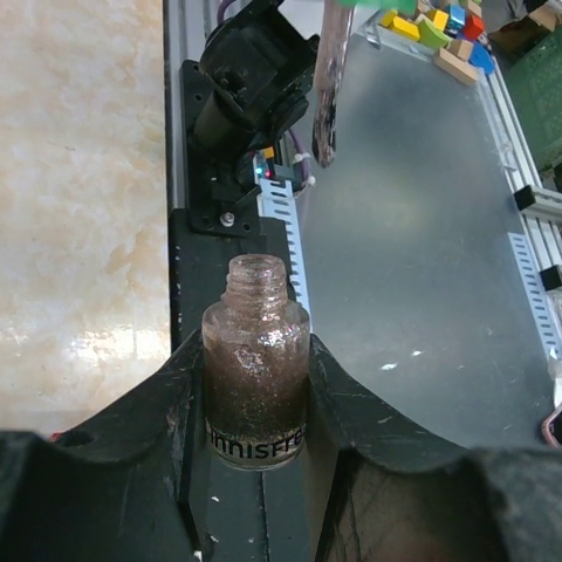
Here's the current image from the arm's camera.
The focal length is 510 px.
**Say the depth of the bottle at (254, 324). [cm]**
10.4 centimeters.

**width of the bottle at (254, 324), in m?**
0.023 meters.

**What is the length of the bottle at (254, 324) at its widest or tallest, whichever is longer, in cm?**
4.8 centimeters.

